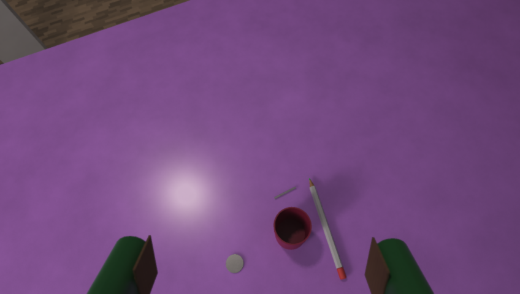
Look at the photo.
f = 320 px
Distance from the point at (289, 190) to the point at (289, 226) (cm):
5 centimeters
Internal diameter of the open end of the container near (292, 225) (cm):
4 centimeters
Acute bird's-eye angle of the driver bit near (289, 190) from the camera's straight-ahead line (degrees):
67 deg
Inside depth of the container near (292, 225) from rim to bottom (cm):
4 centimeters
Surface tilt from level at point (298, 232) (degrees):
0 deg
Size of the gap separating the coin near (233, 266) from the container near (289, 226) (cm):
5 centimeters
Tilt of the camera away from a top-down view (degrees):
26 deg
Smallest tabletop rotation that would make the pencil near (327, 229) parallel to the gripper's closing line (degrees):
75 deg
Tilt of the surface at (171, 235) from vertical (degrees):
90 deg
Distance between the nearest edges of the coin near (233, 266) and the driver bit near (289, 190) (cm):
8 centimeters
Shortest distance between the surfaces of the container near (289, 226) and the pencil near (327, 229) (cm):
2 centimeters
